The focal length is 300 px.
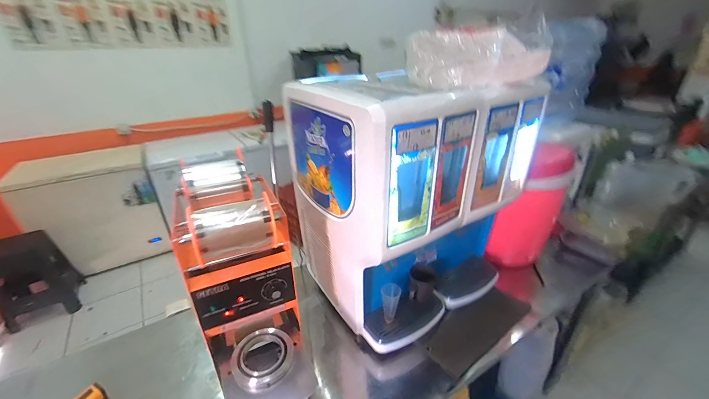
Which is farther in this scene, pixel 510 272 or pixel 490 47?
pixel 510 272

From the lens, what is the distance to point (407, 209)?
636 mm

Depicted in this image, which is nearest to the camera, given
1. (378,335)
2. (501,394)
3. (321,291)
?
(378,335)

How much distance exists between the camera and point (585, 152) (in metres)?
1.41

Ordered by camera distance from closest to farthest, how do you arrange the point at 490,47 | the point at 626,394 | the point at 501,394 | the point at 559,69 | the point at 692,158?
the point at 490,47
the point at 559,69
the point at 501,394
the point at 626,394
the point at 692,158

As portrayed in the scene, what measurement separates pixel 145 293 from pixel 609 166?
9.761 ft

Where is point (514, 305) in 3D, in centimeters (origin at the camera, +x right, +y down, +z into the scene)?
(59.5, 39.5, 111.3)

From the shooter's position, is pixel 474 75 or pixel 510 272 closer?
pixel 474 75

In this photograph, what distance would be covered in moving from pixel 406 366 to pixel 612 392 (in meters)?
1.39

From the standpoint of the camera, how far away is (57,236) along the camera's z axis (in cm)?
206.8

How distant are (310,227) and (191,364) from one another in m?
0.51

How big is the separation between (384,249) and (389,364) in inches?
16.79

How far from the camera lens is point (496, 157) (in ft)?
2.47

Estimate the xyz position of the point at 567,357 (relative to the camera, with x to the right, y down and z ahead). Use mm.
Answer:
(1077, 797, 1509)

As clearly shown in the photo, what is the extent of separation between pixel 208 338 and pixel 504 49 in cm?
88.2

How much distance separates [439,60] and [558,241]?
3.261 feet

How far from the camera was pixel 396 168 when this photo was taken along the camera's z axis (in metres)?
0.57

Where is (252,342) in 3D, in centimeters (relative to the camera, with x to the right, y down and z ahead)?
(-23.3, 32.9, 68.6)

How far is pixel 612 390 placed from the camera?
4.905 ft

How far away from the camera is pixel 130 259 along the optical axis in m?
2.27

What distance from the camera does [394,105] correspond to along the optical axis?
0.52 m

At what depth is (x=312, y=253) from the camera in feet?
3.33
